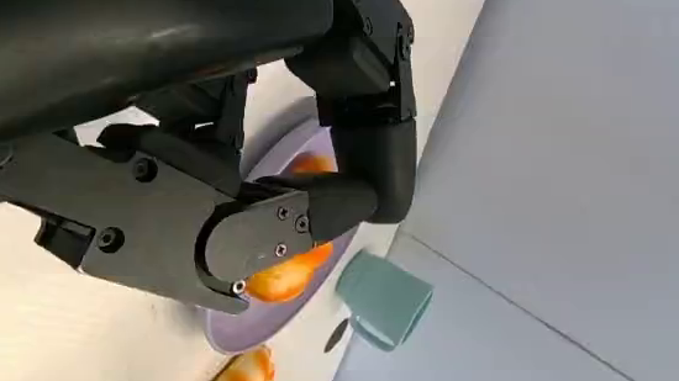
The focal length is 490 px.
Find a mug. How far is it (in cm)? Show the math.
Location: (383, 296)
Edges: (338, 278), (416, 323)
Span in the image = √((416 - 338)² + (323 - 278)²) = 90 px
Real span ≈ 9.5 cm
Distance = focal length · real span / span in the image = 490 · 9.5 / 90 = 51.7 cm
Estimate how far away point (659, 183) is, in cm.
45.7
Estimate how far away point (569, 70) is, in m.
0.483
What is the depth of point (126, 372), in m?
0.296
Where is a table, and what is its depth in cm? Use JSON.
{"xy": [62, 353], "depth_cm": 24.0}
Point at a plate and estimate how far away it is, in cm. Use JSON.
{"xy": [253, 322], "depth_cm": 36.8}
